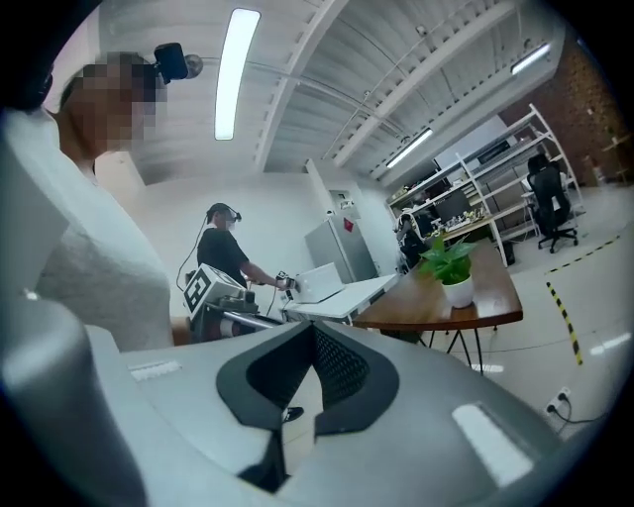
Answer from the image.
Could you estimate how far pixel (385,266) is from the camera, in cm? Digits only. 261.3
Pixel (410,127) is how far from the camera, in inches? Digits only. 88.8
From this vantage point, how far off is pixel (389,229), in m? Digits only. 3.301
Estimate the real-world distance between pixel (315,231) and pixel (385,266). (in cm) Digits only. 159.1
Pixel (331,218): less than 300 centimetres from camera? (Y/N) Y
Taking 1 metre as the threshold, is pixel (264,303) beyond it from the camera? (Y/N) Y
